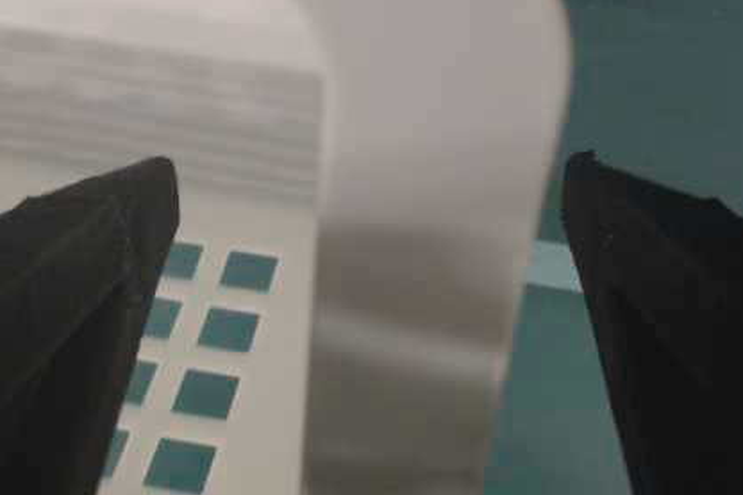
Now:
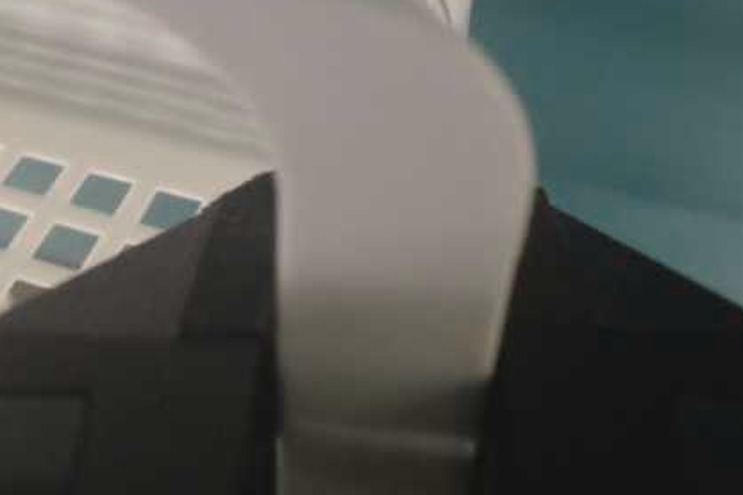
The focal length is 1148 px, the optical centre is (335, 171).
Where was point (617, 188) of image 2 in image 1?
out of view
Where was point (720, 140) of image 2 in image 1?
out of view
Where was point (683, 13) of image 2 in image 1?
[514, 455]
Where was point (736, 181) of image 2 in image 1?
out of view
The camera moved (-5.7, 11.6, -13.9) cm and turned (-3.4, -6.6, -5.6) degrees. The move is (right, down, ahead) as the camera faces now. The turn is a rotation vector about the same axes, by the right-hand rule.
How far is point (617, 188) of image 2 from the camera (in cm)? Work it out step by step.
Same point in image 1: out of view, so can't triangulate
Depth by eye ≈ 47.2 cm
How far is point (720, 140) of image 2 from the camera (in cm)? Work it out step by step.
Same point in image 1: out of view, so can't triangulate
Depth by eye ≈ 44.4 cm
